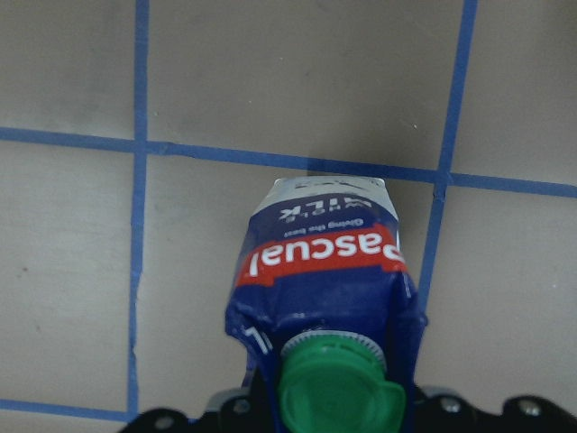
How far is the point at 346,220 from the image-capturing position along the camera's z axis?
0.144 meters

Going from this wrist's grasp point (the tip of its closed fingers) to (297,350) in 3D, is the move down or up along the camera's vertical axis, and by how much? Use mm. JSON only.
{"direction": "up", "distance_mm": 22}

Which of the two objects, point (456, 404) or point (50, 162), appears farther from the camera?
point (50, 162)

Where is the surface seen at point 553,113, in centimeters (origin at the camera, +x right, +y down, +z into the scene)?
(20.0, -7.9, 31.8)

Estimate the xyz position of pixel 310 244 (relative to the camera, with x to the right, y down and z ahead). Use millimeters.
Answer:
(6, 9, 134)

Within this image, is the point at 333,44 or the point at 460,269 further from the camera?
the point at 460,269

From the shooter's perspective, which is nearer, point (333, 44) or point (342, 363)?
point (342, 363)

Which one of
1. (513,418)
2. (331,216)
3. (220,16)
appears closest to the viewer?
(513,418)

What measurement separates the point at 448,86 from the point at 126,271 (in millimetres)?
293

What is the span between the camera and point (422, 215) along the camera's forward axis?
335 mm

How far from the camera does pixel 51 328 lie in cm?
35.6

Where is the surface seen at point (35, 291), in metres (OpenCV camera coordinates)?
(-0.213, 0.063, 0.350)

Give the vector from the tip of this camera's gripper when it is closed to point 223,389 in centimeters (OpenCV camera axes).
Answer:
(-7.1, 9.3, 20.7)

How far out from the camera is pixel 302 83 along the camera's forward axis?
315mm

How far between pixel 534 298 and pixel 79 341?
386 mm

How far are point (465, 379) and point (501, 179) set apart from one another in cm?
17.4

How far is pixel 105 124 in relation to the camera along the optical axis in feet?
1.054

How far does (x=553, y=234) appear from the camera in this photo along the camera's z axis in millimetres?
338

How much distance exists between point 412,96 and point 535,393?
0.920 feet

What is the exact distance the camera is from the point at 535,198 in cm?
33.2

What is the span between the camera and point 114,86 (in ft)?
1.035

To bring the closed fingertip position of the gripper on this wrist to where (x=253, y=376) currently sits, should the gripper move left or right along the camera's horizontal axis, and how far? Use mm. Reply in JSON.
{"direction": "left", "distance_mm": 23}

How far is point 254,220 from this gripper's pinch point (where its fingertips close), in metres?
0.063

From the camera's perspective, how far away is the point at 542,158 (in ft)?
1.067

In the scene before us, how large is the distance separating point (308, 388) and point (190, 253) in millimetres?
248

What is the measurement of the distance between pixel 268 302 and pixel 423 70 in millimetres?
257

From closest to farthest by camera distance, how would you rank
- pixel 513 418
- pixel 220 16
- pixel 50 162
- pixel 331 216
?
pixel 513 418 < pixel 331 216 < pixel 220 16 < pixel 50 162
